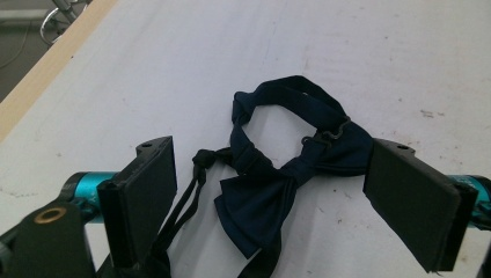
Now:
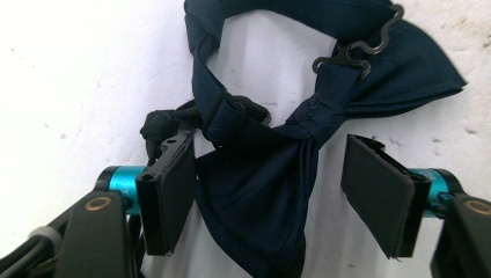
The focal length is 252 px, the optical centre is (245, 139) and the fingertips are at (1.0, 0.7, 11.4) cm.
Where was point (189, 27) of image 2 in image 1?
[234, 106]
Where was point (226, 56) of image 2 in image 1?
[252, 127]
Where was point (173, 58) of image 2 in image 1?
[219, 122]
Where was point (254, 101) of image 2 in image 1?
[264, 155]
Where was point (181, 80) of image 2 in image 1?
[222, 135]
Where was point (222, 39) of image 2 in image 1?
[252, 117]
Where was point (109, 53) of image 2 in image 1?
[181, 112]
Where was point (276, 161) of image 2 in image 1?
[269, 186]
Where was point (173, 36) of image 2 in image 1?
[222, 109]
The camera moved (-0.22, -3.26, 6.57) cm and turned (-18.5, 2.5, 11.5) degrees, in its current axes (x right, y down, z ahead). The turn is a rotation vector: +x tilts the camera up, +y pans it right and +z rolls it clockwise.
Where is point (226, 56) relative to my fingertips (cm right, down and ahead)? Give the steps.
In image 1: (252, 127)
Lens distortion: small, but there's too little parallax to triangulate reliably
Depth ~ 12.3 cm
Right of the camera = (x - centre x) * depth / focal length = (226 - 245) * 12.3 / 252 = -0.9 cm
Down from the camera = (y - centre y) * depth / focal length = (56 - 139) * 12.3 / 252 = -4.1 cm
Offset = (right, down, depth) - fingertips = (-0.9, -4.1, 12.3) - (1.0, 0.7, 11.4) = (-1.9, -4.8, 0.9) cm
Would the fingertips close on that exact spot? no
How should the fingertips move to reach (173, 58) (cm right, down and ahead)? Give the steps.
In image 1: (219, 122)
Lens distortion: small
Without the rotation = (219, 122) rotated by (18.5, -2.5, -11.5) degrees = (194, 43)
Parallax in x = 194 - 173 = 21 px
Pixels from centre = 194 - 245 = -51 px
Depth = (focal length * move right - pixels from centre * move ahead) / parallax = (252 * (-0.22) - (-51) * 6.57) / 21 = (-55.44 - (-335.07)) / 21 = 279.63 / 21 = 13.3 cm
Right of the camera = (x - centre x) * depth / focal length = (173 - 245) * 13.3 / 252 = -3.8 cm
Down from the camera = (y - centre y) * depth / focal length = (58 - 139) * 13.3 / 252 = -4.3 cm
Offset = (right, down, depth) - fingertips = (-3.8, -4.3, 13.3) - (1.0, 0.7, 11.4) = (-4.8, -5.0, 1.9) cm
Would the fingertips close on that exact spot? no
